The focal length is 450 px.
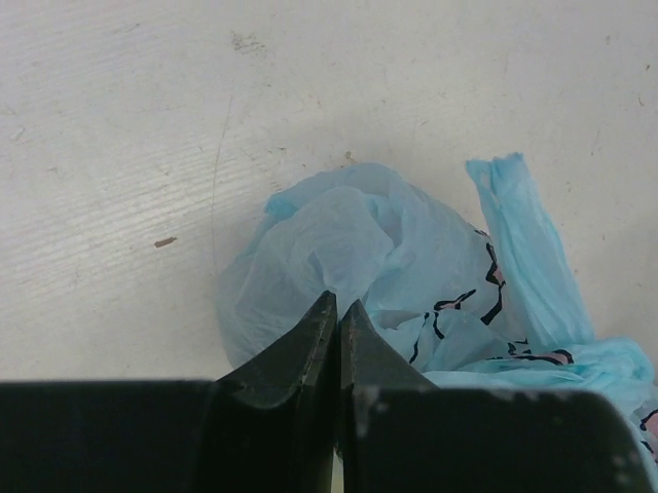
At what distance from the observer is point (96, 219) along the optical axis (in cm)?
26.1

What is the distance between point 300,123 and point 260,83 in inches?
1.33

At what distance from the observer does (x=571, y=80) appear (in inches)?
13.05

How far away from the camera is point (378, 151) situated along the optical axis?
0.299 metres

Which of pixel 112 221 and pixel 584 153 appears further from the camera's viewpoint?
pixel 584 153

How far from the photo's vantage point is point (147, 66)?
10.34 inches

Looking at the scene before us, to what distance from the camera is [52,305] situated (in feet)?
0.845

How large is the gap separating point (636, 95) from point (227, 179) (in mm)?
332

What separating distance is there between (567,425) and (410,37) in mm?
313

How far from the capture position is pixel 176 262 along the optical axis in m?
0.272

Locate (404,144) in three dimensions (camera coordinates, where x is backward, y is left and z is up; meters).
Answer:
(-0.303, -0.052, 0.070)

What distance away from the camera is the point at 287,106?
0.928 feet

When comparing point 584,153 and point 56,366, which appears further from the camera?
point 584,153

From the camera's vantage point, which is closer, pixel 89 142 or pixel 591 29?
pixel 89 142

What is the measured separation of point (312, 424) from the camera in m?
0.078

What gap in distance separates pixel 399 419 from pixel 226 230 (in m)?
0.257

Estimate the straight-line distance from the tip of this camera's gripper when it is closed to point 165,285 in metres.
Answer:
0.159

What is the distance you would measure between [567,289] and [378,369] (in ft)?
0.443

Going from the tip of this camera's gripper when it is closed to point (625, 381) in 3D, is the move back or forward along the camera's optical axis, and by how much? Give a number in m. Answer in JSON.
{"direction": "forward", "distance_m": 0.034}

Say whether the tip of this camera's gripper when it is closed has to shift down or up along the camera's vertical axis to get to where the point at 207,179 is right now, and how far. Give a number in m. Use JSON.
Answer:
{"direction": "up", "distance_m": 0.059}

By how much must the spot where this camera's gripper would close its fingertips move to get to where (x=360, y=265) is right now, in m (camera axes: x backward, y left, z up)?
(-0.012, -0.007, 0.012)

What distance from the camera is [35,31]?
249mm

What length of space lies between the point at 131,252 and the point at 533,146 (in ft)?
0.943

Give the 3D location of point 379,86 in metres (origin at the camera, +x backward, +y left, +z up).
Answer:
(-0.296, -0.034, 0.107)

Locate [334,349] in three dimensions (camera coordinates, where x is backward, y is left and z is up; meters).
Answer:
(-0.113, -0.002, -0.026)
